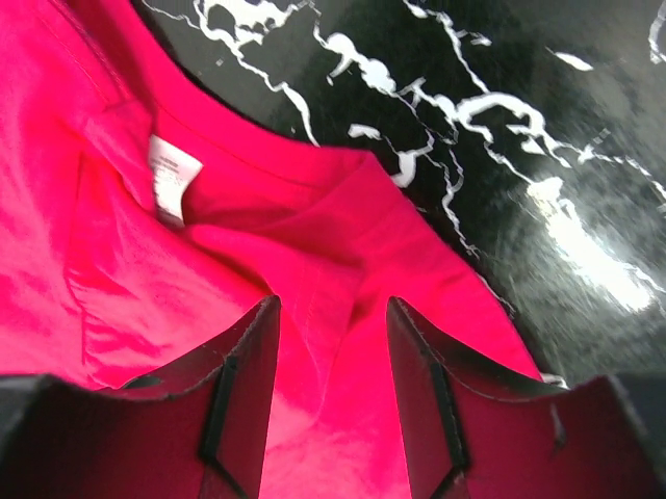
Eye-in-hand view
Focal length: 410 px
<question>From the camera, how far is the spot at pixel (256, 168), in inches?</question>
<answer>6.6</answer>
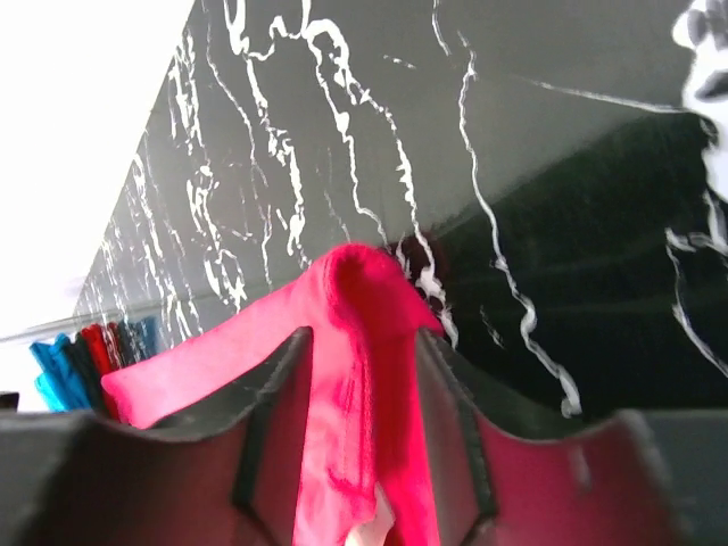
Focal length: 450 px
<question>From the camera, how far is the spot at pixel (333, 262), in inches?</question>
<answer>5.9</answer>
